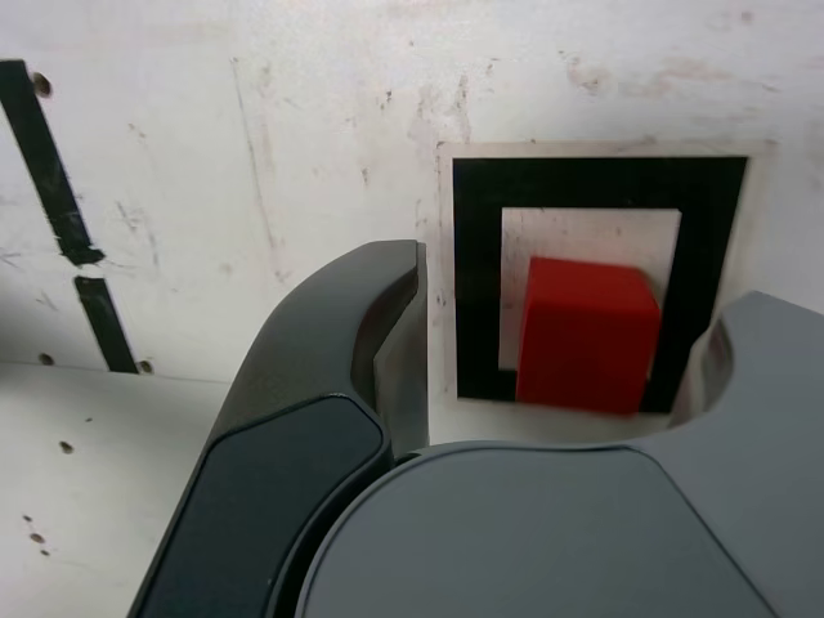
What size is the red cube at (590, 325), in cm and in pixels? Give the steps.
True size: about 5.2 cm
Endpoints: (580, 408), (598, 264)
Apparent size = sqrt((598 - 580)^2 + (408 - 264)^2) = 145 px
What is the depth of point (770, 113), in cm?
15.4
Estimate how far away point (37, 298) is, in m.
0.263
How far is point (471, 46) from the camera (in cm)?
16.4
